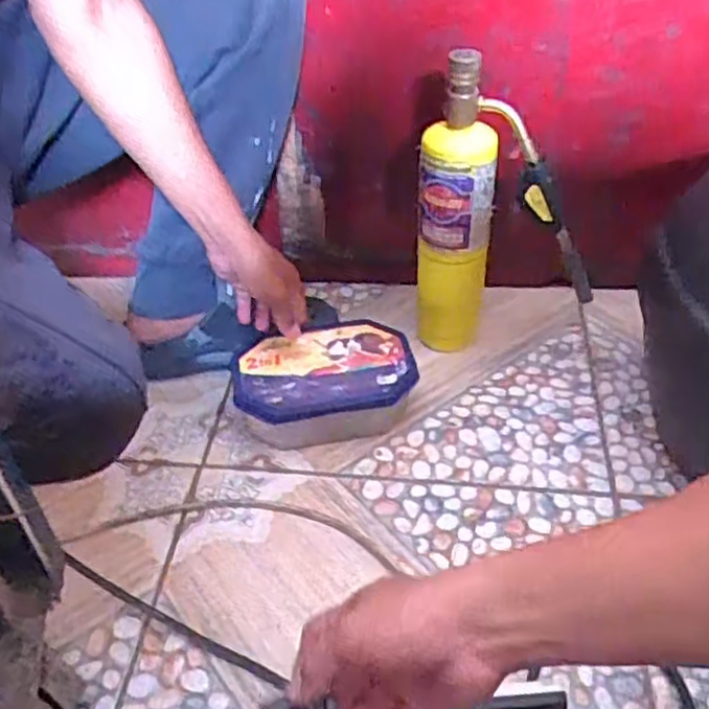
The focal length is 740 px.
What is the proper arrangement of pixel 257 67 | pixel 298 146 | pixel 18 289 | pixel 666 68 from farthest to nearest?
pixel 298 146 → pixel 666 68 → pixel 257 67 → pixel 18 289

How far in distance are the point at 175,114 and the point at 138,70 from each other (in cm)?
4.7

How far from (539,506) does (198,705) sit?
34.4 cm

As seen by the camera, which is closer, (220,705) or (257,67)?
(220,705)

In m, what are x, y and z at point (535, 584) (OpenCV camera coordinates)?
(0.092, 0.116, 0.374)

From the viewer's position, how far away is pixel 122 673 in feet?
1.931

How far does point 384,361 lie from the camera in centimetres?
76.0

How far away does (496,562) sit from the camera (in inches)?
15.53

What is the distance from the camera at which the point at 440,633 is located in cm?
39.7

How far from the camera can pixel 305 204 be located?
0.899 metres

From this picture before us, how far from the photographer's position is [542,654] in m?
0.387

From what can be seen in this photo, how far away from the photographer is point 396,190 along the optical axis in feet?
2.835

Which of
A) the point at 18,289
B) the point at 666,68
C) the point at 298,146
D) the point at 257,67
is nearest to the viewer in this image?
the point at 18,289

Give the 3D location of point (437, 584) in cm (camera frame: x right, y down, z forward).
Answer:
(4.6, 12.6, 40.4)

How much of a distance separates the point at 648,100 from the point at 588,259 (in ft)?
0.697

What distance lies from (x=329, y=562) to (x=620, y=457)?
31.1cm

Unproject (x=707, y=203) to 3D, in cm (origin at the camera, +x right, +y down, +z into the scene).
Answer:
(28.5, -12.2, 59.6)

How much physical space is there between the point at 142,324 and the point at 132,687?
37.5 centimetres

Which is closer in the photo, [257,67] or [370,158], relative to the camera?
[257,67]

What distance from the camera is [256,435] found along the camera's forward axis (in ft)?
2.506

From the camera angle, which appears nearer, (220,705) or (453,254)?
(220,705)

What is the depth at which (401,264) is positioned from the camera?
0.938 m

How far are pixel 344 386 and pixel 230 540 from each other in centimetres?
18.2
